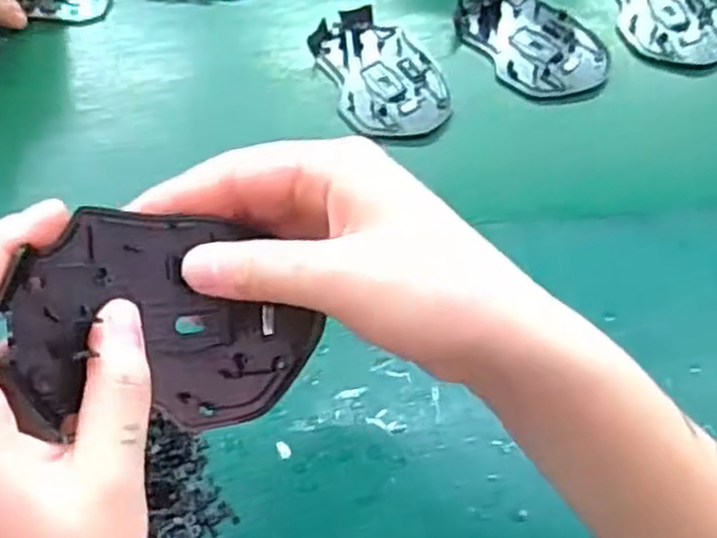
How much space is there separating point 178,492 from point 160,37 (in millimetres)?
345

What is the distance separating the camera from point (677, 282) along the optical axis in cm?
44.4

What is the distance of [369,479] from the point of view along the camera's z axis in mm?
404

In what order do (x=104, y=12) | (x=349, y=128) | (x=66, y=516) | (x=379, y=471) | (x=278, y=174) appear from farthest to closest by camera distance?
(x=104, y=12)
(x=349, y=128)
(x=379, y=471)
(x=278, y=174)
(x=66, y=516)

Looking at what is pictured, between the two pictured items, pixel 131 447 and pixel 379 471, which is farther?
pixel 379 471

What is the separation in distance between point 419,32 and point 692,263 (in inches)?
10.00

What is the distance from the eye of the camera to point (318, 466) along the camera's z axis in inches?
16.10

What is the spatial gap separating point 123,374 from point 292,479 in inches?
7.69

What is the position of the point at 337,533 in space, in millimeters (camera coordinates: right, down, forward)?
(-12, 143, 391)

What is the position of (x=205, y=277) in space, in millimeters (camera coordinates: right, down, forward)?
(-52, 4, 257)

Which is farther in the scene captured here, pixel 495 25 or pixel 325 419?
pixel 495 25

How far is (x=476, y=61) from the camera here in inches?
21.32

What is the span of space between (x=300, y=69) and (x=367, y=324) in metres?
0.35

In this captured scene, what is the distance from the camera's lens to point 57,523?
0.702 feet

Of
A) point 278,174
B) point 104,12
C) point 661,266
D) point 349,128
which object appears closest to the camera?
point 278,174

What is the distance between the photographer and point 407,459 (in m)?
0.41

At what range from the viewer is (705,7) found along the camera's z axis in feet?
1.81

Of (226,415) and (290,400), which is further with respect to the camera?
(290,400)

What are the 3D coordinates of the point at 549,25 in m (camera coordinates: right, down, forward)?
(0.136, -0.172, 0.553)

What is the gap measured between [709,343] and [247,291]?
0.30m

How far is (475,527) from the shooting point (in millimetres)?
383

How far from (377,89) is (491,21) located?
10.1cm

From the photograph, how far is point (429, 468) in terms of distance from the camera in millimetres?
404
